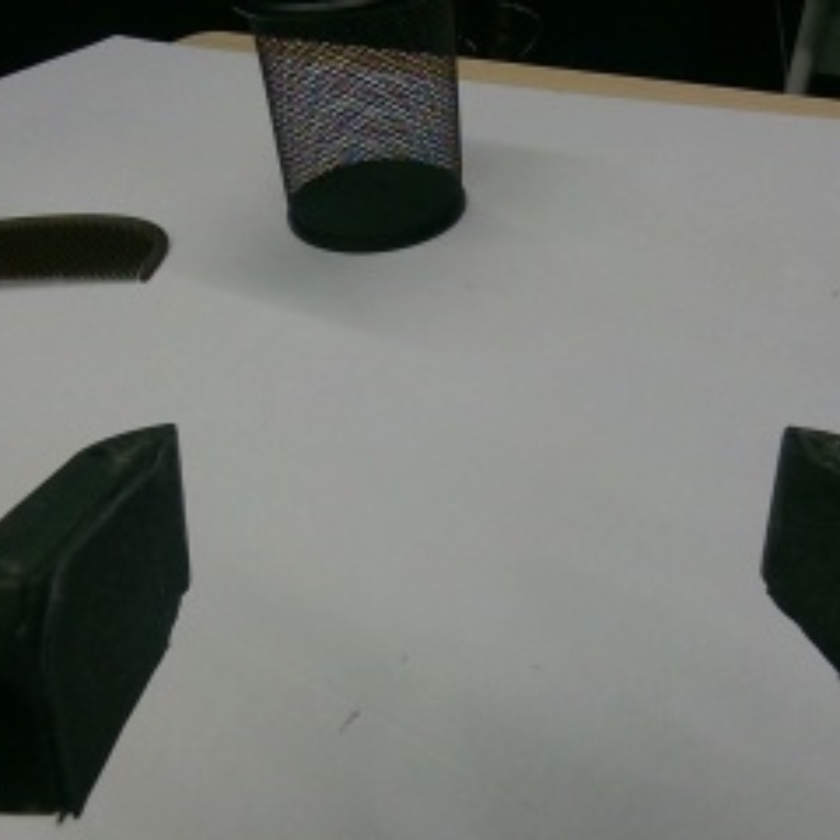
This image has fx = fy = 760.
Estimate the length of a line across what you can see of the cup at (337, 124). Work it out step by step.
Actual size ~ 7.4 cm
Endpoints: (274, 128), (456, 117)
Size in the image = sqrt((456 - 274)**2 + (128 - 117)**2) = 182 px
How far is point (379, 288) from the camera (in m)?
0.305
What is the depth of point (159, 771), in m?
0.167
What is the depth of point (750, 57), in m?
1.774
